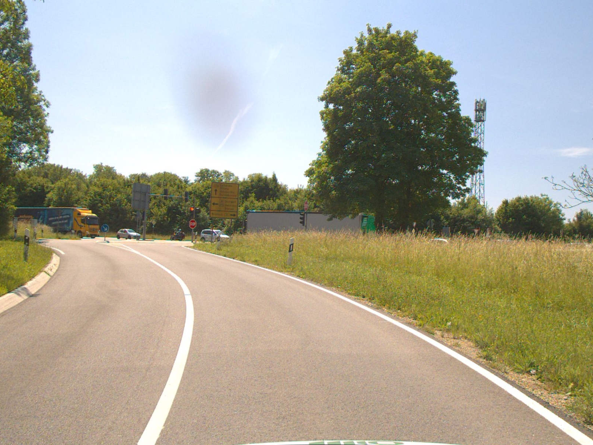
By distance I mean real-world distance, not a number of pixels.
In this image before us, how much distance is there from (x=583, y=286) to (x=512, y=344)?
4.67 m

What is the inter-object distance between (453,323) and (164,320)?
4495 millimetres

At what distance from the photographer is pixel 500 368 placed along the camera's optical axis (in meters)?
6.30

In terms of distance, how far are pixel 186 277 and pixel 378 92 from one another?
81.6 ft

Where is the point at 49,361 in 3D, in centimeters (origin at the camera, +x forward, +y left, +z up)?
(690, 279, -149)

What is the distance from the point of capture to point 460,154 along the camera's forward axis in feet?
134

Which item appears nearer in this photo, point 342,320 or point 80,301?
point 342,320

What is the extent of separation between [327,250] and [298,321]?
15.6 metres

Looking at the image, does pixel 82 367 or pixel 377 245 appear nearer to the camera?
pixel 82 367

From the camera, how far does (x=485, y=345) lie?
768cm

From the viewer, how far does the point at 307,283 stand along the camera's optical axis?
15.0 metres

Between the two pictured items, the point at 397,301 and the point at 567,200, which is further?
the point at 567,200

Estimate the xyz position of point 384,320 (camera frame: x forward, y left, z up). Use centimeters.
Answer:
(922, -137, -145)

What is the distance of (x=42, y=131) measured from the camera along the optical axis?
143ft

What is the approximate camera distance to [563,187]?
19.0 m

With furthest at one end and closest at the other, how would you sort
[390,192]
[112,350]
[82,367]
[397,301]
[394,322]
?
[390,192] → [397,301] → [394,322] → [112,350] → [82,367]

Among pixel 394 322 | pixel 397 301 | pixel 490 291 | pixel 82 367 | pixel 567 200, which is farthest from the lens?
pixel 567 200

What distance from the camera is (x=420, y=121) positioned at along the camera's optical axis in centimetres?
4136

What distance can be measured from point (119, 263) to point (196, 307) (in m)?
11.6

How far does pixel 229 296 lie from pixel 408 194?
94.6 ft

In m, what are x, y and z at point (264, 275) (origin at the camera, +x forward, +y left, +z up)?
(17.05, 0.90, -1.42)

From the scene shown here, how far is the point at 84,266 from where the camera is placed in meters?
19.9

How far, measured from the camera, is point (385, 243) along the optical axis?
23847 millimetres
